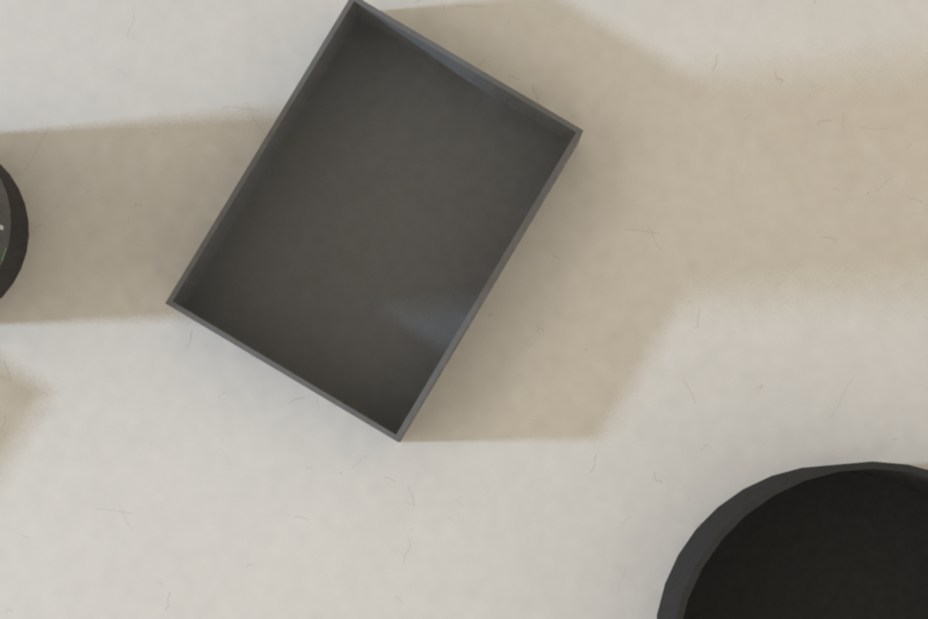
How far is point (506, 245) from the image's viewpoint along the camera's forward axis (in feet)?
3.227

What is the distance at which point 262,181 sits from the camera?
3.232 feet

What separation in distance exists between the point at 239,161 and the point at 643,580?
0.268 meters

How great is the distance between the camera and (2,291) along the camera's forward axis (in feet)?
3.206

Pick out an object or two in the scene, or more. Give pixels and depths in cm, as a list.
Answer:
- tray (375, 218): 98.4 cm

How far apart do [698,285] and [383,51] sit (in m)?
0.182

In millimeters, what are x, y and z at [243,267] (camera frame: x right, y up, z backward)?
(-102, 20, -983)

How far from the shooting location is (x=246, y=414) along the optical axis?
38.64 inches

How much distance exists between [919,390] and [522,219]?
0.199 metres

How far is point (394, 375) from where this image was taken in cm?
98.0

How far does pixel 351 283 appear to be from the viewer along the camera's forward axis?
0.982m

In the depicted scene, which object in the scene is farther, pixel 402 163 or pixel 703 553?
pixel 402 163

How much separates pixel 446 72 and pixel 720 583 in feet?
0.875

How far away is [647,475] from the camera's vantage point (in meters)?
0.980

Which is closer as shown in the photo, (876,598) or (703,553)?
(703,553)

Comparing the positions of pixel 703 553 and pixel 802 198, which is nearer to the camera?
pixel 703 553

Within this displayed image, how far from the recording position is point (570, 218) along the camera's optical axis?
98.7cm

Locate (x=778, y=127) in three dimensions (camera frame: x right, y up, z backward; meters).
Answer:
(0.146, 0.084, -0.990)
